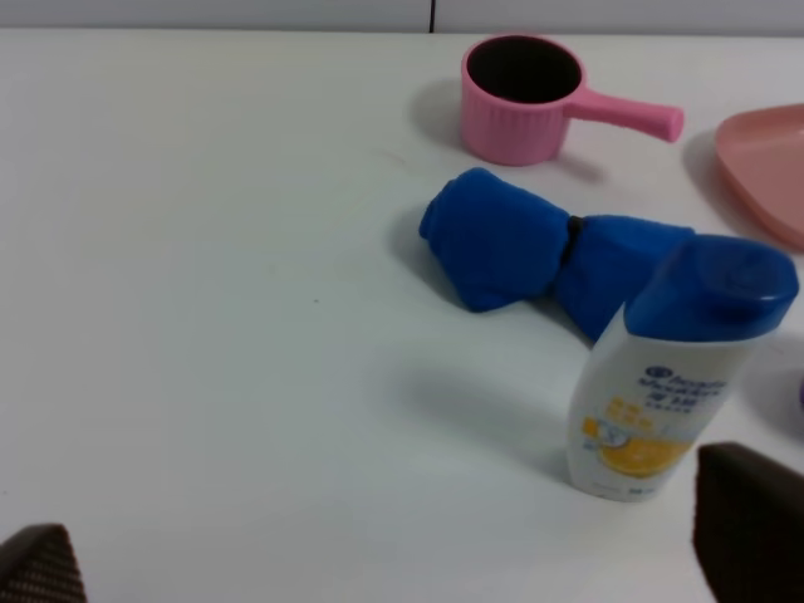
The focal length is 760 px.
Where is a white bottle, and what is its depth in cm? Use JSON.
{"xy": [650, 406], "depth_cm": 31.7}
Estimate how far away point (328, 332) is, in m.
0.47
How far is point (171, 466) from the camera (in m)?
0.40
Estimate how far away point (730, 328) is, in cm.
27.3
